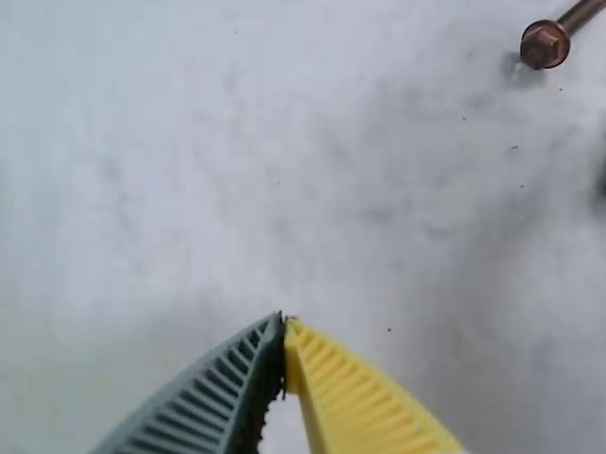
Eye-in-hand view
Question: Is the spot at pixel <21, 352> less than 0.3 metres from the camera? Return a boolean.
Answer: true

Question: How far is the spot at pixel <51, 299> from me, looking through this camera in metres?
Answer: 0.165 metres

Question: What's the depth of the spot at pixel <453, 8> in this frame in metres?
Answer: 0.210 metres

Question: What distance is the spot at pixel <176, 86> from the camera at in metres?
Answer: 0.196 metres

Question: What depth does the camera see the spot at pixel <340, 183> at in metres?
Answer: 0.179 metres

